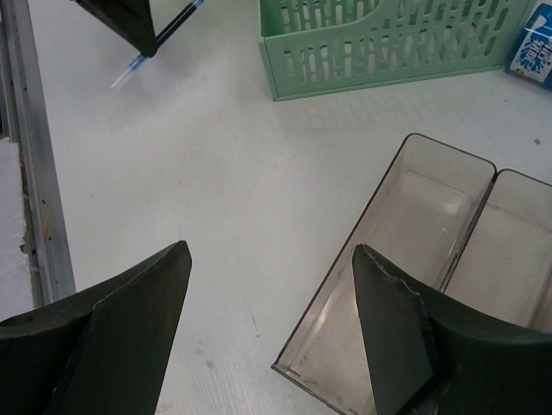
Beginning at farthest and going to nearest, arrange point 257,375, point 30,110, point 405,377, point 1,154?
point 30,110
point 1,154
point 257,375
point 405,377

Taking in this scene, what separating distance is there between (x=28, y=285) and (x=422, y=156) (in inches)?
16.16

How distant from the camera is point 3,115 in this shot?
0.518m

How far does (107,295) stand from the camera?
93 mm

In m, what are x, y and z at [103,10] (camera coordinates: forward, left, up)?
(0.363, 0.160, 0.183)

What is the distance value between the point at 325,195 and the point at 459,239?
0.429 ft

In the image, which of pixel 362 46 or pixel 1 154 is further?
pixel 1 154

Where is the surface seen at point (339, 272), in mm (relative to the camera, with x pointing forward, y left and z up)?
(352, -58, -60)

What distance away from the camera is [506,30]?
0.370 meters

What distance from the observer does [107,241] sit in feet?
1.339

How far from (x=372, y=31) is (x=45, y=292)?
418 mm

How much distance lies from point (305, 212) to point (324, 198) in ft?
0.080

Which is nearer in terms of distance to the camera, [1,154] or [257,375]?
[257,375]

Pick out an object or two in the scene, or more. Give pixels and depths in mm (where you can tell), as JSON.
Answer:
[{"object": "clear tiered tray", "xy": [419, 265]}, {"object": "metal rail", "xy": [24, 136], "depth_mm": 504}]

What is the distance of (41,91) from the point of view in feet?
1.747

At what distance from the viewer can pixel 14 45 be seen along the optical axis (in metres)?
0.588

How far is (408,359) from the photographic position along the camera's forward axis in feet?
0.282

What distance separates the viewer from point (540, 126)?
38.0 centimetres
